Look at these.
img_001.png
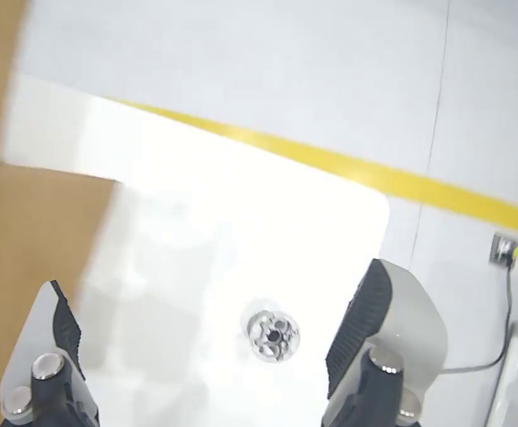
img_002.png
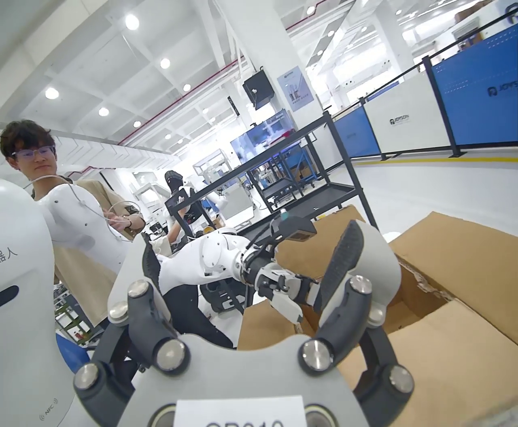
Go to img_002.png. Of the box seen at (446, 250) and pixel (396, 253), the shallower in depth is the box seen at (446, 250).
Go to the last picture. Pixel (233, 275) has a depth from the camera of 367 millimeters.
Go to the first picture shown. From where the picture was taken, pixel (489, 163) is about 1225 millimeters away.
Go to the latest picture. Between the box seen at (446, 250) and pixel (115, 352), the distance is 432 millimeters.
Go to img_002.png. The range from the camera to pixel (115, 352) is 69 millimeters.
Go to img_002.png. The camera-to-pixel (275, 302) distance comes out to 261 millimeters.
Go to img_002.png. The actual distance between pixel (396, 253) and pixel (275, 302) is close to 276 millimeters.
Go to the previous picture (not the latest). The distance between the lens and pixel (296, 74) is 1112 millimeters.
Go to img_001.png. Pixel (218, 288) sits 376 millimeters from the camera.
